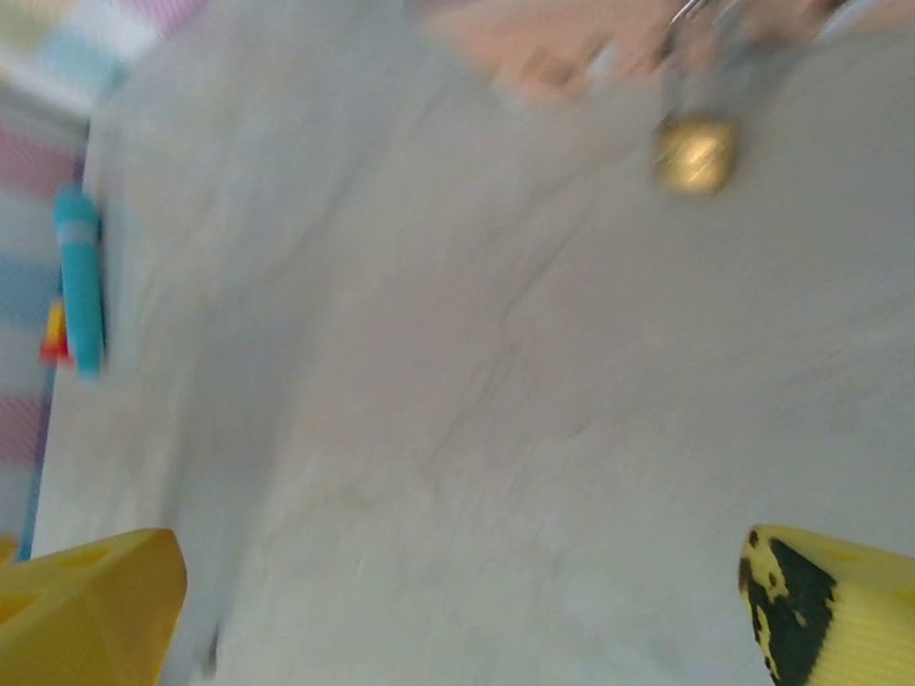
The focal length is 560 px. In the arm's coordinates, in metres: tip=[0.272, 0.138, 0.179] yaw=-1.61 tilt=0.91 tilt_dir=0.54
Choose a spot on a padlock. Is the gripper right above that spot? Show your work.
Padlock: pixel (694, 136)
Going straight down, the gripper lands at: (703, 519)
Error right in the picture ≈ 0.022 m
Error up in the picture ≈ 0.150 m
Picture right, in the arm's axes = (cos(yaw), sin(yaw)) = (cos(-1.61), sin(-1.61)) = (-0.039, -0.999)
Picture up, in the arm's axes = (-sin(yaw), cos(yaw)) = (0.999, -0.039)
Move = error right * picture right + error up * picture up = 0.022 * (-0.039, -0.999) + 0.150 * (0.999, -0.039) = (0.149, -0.028) m
Goal = tip + move = (0.272, 0.138) + (0.149, -0.028) = (0.421, 0.110) m
Distance to move = sqrt(0.149^2 + (-0.028)^2) = 0.152 m
Lined up (within 0.02 m)? 0.152 >= 0.02, so no
